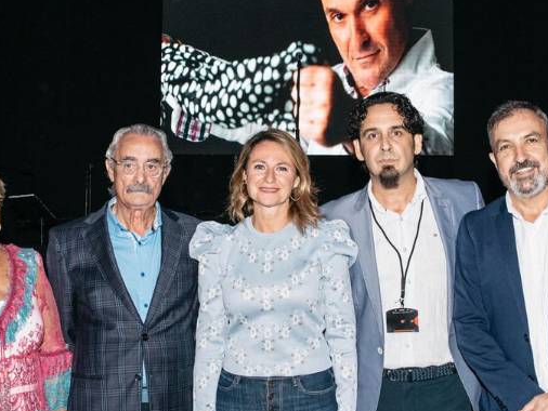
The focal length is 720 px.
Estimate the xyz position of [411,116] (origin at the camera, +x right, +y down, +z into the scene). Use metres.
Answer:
(0.47, -0.31, 2.51)

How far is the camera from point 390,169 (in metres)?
2.44

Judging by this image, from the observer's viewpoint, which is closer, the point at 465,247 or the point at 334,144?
the point at 465,247

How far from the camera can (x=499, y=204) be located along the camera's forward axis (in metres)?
2.31

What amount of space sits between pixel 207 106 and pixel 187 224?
18.9 ft

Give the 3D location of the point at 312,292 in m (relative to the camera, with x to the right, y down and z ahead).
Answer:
(0.12, 0.27, 2.19)

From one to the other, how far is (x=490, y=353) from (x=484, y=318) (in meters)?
0.12

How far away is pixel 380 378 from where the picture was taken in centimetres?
229

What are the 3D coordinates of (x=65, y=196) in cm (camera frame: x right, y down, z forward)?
(-248, -11, 853)

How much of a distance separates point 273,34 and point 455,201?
594 cm

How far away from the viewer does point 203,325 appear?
2.22 m

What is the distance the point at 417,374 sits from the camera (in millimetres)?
2312

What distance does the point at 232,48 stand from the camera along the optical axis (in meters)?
8.15

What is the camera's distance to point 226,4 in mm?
8126

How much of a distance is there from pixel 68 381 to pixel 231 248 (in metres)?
0.66

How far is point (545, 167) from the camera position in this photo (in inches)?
86.6

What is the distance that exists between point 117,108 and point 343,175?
2.78 meters

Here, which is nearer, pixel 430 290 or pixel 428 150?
pixel 430 290

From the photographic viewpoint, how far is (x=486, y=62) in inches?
325

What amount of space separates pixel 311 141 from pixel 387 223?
568 cm
